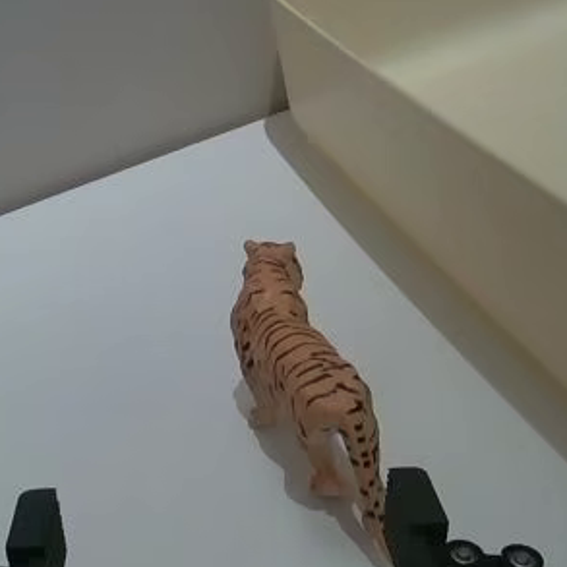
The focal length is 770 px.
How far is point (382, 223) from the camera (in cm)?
34.1
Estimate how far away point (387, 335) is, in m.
0.29
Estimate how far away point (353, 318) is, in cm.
30.3
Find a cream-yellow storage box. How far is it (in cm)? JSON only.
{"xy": [494, 244], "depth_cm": 24.3}
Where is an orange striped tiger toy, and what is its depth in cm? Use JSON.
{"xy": [300, 382], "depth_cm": 21.8}
